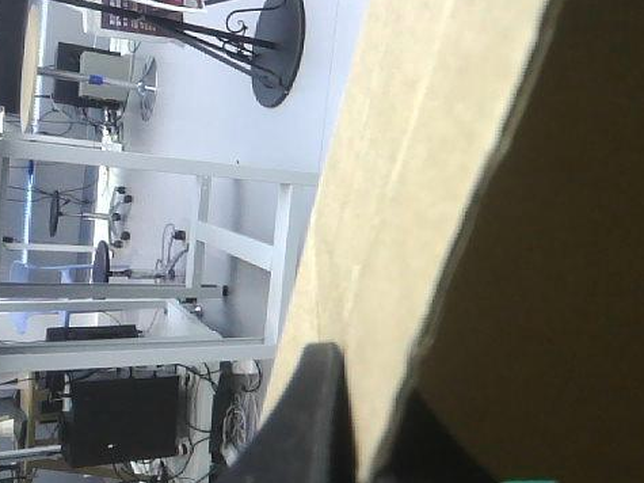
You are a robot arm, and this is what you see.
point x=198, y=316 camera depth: 364 cm
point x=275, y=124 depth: 282 cm
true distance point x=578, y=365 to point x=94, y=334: 371 cm
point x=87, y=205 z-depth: 537 cm
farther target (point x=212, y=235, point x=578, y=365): Point x=212, y=235
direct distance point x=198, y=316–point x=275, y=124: 130 cm
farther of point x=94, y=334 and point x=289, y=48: Point x=94, y=334
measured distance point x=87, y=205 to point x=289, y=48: 324 cm
